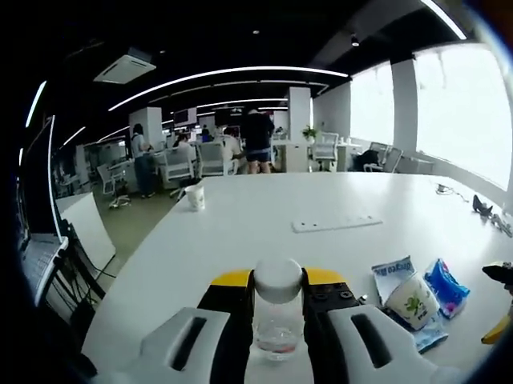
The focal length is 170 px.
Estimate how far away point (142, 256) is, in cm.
32.4
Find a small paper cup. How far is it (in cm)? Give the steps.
Location: (195, 198)
Edge pixels: (192, 185), (201, 210)
Span in the image = √((201 - 192)² + (210 - 185)²) = 27 px
Real span ≈ 9.1 cm
Distance = focal length × real span / span in the image = 170 × 9.1 / 27 = 57.3 cm
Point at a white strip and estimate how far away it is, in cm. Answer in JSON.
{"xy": [337, 223], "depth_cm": 46.8}
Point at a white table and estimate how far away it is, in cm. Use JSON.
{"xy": [264, 208], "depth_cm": 57.4}
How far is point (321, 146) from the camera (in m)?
3.002
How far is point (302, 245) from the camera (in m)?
0.390
